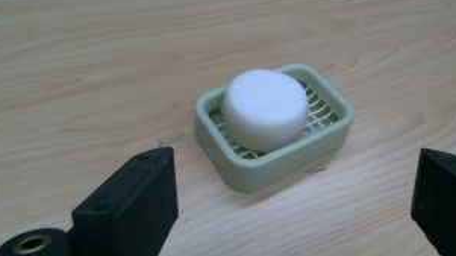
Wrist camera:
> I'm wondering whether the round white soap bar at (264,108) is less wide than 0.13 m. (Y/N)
Y.
